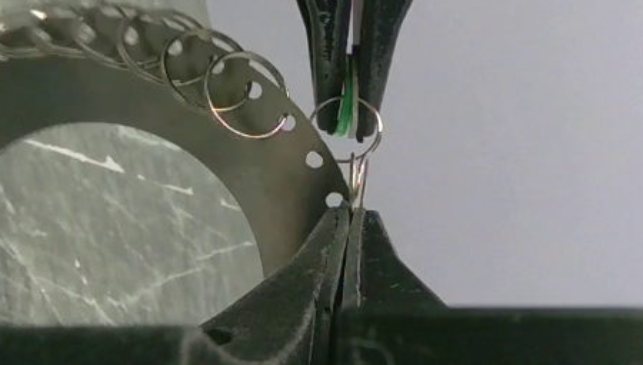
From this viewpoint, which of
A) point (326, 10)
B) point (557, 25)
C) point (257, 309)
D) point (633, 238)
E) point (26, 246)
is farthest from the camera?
point (557, 25)

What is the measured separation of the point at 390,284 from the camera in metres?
0.096

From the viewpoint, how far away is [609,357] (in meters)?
0.032

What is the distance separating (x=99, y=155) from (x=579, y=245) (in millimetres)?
471

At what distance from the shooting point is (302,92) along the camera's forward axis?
73.4cm

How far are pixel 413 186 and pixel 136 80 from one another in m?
0.548

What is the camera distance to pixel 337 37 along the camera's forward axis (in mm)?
146

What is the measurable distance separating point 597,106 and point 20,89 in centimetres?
61.9

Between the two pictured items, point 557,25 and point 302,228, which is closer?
point 302,228

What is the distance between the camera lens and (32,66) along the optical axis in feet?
0.512

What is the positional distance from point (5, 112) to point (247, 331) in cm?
11.2

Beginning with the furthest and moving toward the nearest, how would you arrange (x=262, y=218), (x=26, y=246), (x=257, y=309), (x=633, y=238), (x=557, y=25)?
(x=557, y=25) → (x=633, y=238) → (x=26, y=246) → (x=262, y=218) → (x=257, y=309)

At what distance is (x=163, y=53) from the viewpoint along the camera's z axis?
0.509ft

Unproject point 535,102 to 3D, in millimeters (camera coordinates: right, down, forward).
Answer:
(237, -88, 665)

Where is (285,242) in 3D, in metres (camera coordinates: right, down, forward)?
(-0.009, 0.015, 0.160)

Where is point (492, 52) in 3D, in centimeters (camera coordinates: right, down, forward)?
(19.5, -14.8, 68.6)

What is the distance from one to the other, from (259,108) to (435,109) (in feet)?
1.826

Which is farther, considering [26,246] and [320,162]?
[26,246]

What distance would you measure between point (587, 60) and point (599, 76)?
0.022 meters

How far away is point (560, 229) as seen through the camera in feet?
2.089

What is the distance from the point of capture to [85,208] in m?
0.394

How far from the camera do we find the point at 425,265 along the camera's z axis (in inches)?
26.26

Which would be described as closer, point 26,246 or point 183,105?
point 183,105
